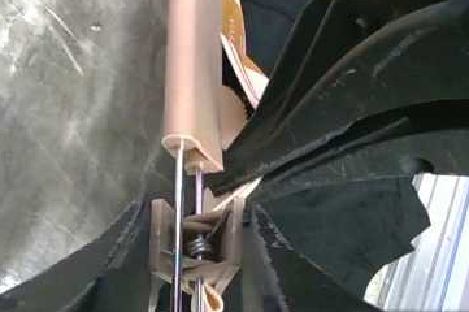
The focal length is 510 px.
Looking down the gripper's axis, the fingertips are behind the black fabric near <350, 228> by 87 mm.
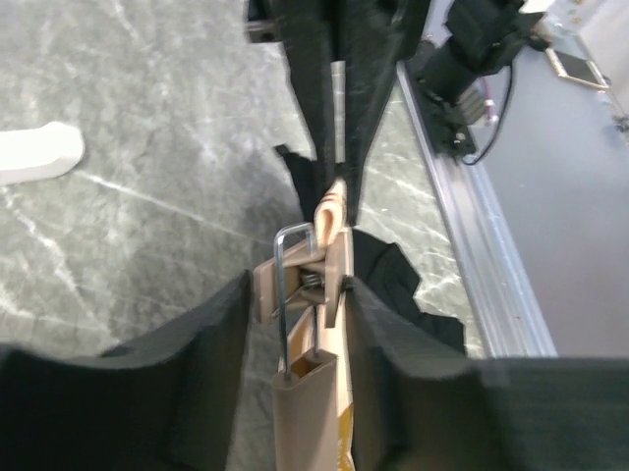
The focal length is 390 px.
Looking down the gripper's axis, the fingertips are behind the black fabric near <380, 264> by 123 mm.
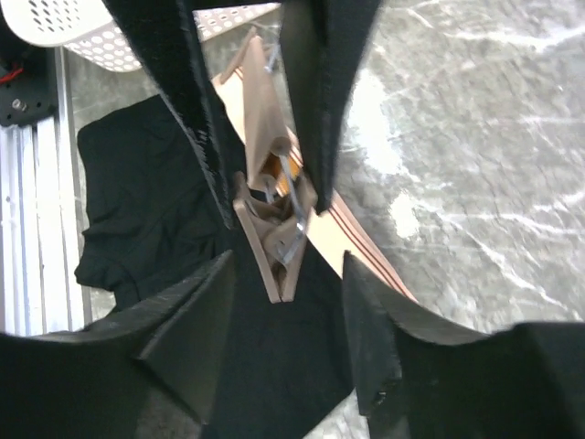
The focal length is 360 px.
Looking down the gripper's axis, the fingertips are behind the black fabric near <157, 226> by 119 mm.
